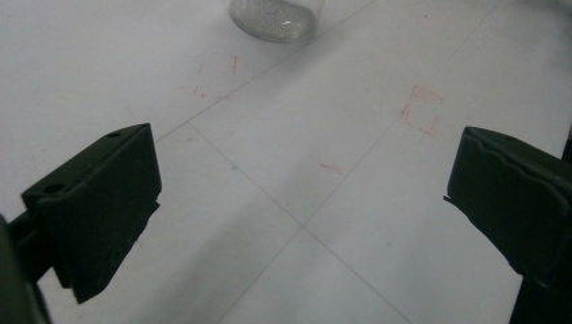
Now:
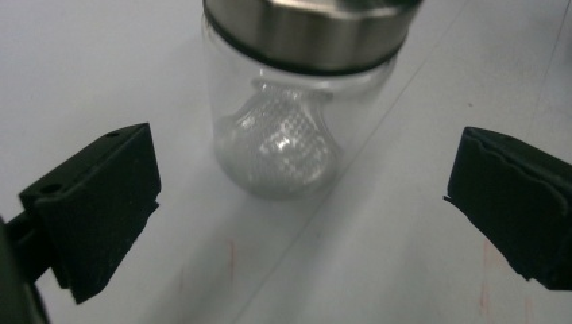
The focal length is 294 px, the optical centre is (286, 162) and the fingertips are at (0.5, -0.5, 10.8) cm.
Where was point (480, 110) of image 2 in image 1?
[434, 21]
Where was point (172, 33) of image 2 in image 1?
out of view
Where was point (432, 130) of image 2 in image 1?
[392, 26]
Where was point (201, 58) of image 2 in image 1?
out of view
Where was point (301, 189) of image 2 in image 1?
[289, 36]
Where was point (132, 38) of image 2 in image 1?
out of view
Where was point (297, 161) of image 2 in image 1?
[289, 19]
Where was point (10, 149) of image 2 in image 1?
out of view
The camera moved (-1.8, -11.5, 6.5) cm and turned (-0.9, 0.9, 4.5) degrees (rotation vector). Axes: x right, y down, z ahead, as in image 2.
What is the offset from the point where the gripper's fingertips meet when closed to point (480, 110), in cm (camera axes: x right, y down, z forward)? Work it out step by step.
Same point in image 1: (434, 21)
Lens distortion: small
With the camera's turn undone = (434, 21) rotated by (0.9, -0.9, -4.5) degrees = (418, 5)
Disparity in y = 5 - 110 = -105 px
Pixels from centre = 5 - 162 = -157 px
Depth = (focal length * move down - pixels from centre * move ahead) / disparity = (294 * (-11.5) - (-157) * 6.5) / (-105) = (-3381 - (-1020.5)) / (-105) = -2360.5 / (-105) = 22.5 cm
Right of the camera ≈ 15.1 cm
Down from the camera ≈ -4.0 cm
From the fingertips = (right, down, depth) - fingertips = (15.1, -4.0, 22.5) - (0.5, -0.5, 10.8) = (14.6, -3.5, 11.7) cm
Between the fingers? no
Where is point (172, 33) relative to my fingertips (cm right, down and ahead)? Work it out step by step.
Same point in image 1: out of view, so can't triangulate
Depth by eye ≈ 21.7 cm
Right of the camera = (x - centre x) * depth / focal length = (172 - 286) * 21.7 / 294 = -8.4 cm
Down from the camera = (y - centre y) * depth / focal length = (33 - 162) * 21.7 / 294 = -9.5 cm
From the fingertips = (right, down, depth) - fingertips = (-8.4, -9.5, 21.7) - (0.5, -0.5, 10.8) = (-8.9, -9.0, 10.9) cm
Between the fingers? no
